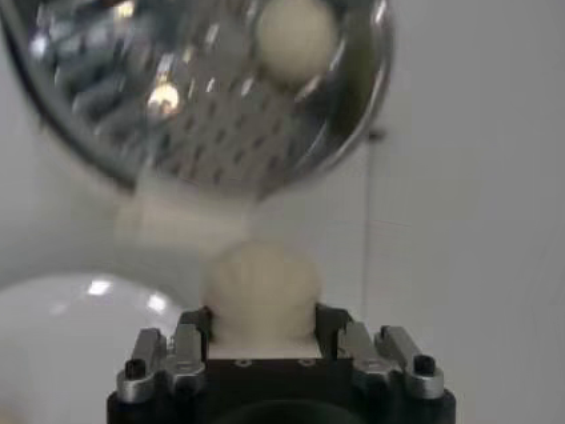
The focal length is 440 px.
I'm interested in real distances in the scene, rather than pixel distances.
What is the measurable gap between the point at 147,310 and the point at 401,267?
1.110 ft

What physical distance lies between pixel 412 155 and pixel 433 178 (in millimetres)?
49

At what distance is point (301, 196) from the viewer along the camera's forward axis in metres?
0.570

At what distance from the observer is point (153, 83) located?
1.119ft

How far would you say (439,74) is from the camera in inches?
27.66

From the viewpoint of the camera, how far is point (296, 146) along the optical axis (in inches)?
15.47

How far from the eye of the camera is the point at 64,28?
31.0 centimetres

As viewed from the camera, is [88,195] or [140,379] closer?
[140,379]

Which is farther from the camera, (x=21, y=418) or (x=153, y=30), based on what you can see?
(x=21, y=418)

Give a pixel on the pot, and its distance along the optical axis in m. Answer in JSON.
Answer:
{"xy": [193, 72], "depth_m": 0.359}

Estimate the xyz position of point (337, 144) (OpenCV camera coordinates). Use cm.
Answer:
(4.1, -5.1, 34.2)

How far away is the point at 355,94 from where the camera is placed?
373mm

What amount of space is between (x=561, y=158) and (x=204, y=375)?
0.845 metres

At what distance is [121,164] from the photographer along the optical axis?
0.317 meters

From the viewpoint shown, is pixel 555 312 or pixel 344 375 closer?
pixel 344 375

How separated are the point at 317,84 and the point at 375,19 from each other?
69 mm

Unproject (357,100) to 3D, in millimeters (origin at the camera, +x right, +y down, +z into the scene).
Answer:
(61, -91, 367)

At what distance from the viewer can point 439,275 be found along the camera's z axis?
62.9 centimetres
